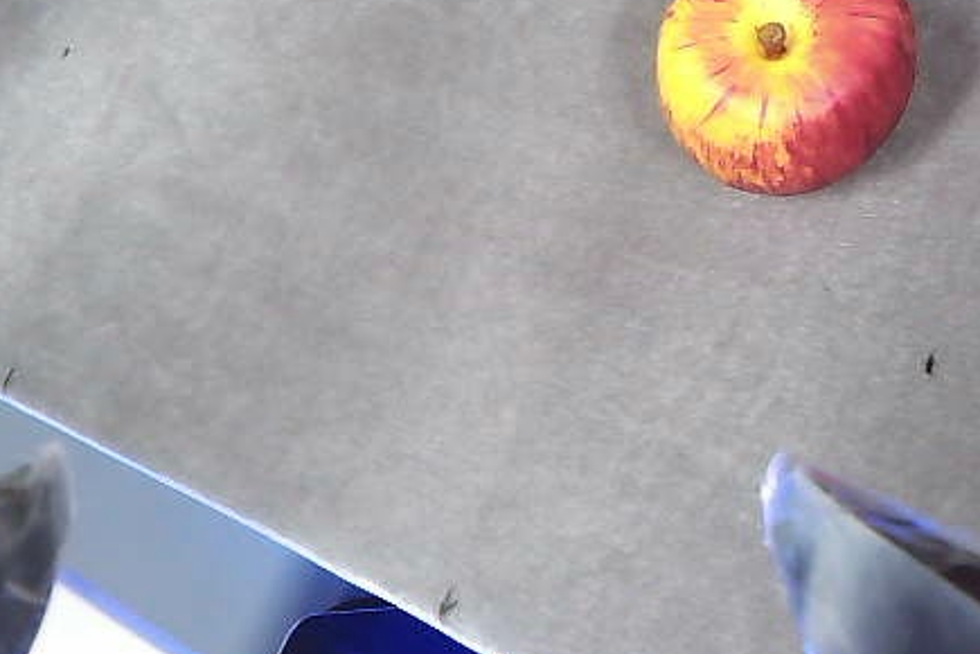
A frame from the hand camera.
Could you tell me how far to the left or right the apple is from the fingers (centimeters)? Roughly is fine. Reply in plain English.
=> Roughly 10 centimetres to the right for the apple.
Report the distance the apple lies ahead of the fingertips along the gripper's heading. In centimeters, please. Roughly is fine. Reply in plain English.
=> About 17 centimetres.
